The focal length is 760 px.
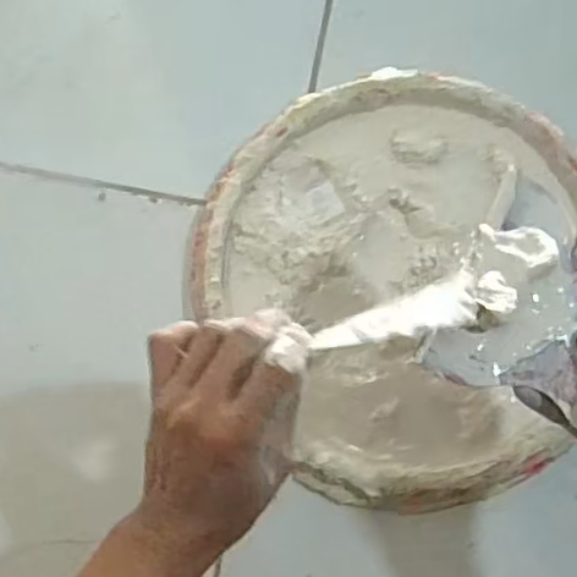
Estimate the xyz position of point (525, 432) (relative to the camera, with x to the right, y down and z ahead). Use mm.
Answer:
(166, 101, 516)

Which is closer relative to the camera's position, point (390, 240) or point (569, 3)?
point (390, 240)

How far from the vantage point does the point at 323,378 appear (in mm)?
531

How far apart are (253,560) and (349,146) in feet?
0.995

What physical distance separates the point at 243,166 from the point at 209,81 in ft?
0.291

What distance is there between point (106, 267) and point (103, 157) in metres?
0.082

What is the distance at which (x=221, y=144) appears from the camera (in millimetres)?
603

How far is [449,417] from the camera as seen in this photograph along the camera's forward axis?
0.519 m

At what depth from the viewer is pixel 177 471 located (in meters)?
0.377

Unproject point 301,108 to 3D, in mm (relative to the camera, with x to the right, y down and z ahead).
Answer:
(11, -126, 574)

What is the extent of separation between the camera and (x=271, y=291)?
0.552 metres

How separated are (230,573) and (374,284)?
0.228 meters

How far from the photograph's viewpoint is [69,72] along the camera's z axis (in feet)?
1.997

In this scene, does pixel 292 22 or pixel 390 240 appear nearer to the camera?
pixel 390 240

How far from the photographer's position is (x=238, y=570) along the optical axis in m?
0.501

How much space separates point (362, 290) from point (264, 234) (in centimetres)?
8.0

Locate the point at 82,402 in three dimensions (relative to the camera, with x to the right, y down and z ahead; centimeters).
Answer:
(-14.8, 8.5, 55.8)

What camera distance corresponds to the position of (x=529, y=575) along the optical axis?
49.3 centimetres

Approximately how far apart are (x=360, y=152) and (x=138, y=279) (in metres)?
0.186

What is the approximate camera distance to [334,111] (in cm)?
57.5
